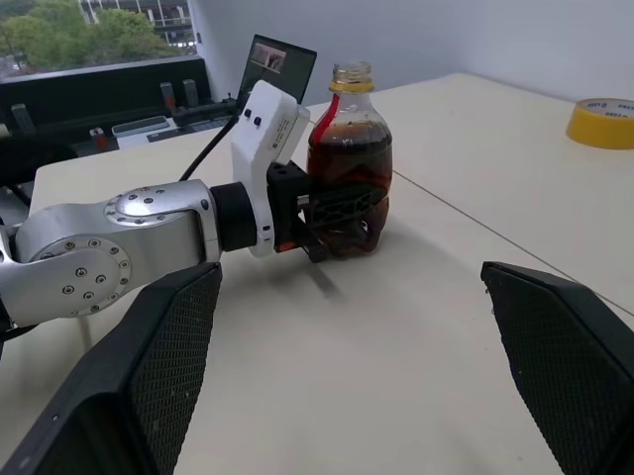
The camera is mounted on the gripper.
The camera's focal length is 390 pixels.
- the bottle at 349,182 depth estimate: 30.5 cm
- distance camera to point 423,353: 27.0 cm
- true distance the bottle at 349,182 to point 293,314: 11.2 cm
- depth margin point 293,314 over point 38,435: 25.5 cm
